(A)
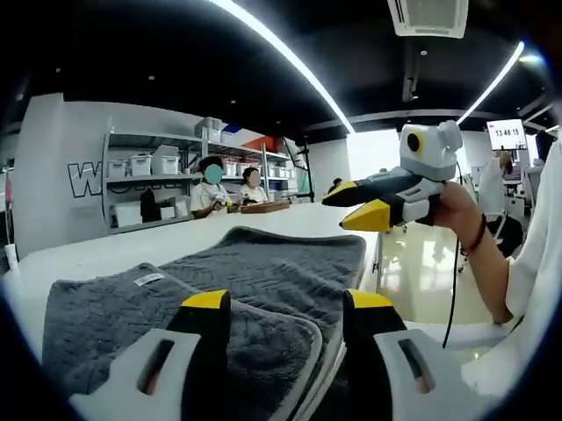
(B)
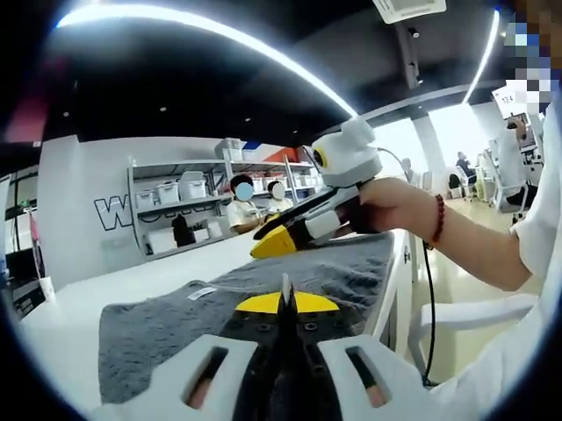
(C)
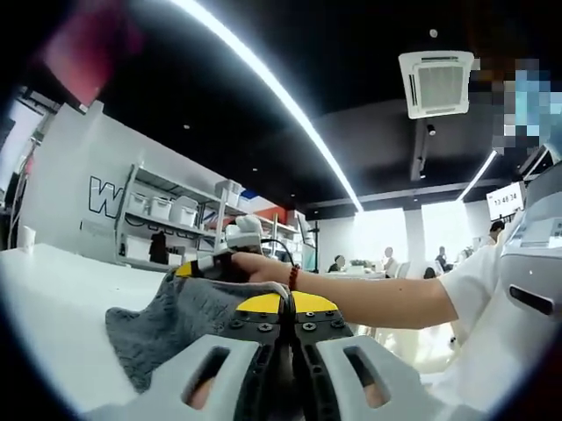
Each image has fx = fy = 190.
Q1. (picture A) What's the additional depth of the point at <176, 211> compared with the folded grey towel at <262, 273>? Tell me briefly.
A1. I'd say 2.14 metres.

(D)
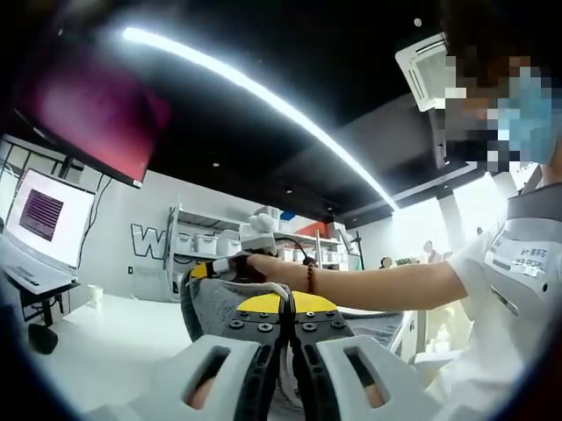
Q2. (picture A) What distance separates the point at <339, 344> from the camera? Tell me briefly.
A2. It's roughly 0.11 metres from the lens.

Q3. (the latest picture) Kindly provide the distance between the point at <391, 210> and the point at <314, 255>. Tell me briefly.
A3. Roughly 2.88 metres in a straight line.

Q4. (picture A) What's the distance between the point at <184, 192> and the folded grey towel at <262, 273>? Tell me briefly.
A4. roughly 3.14 metres

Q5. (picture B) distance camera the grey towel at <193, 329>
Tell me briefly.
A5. It's about 0.16 metres away.

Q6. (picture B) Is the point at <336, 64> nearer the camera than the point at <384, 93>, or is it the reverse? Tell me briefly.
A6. The closer one is the point at <336, 64>.

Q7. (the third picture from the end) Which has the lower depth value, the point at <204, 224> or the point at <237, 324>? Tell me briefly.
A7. That's the point at <237, 324>.

